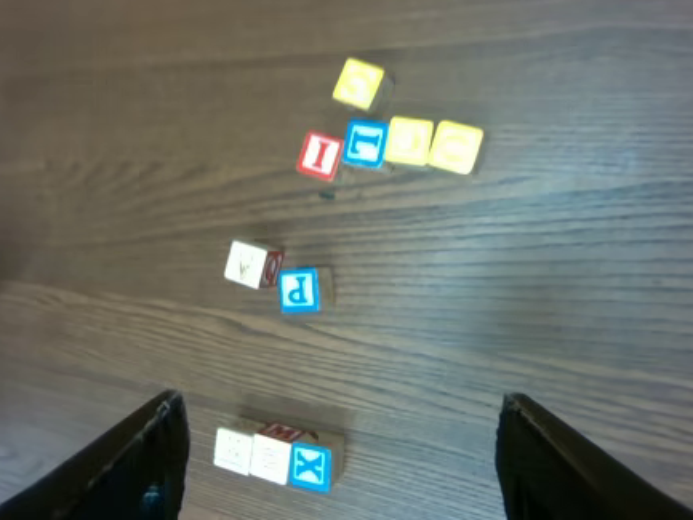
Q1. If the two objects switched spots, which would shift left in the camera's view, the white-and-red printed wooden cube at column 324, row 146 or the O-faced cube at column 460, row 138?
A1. the O-faced cube

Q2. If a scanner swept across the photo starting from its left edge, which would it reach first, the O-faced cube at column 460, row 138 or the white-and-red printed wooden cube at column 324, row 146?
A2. the white-and-red printed wooden cube

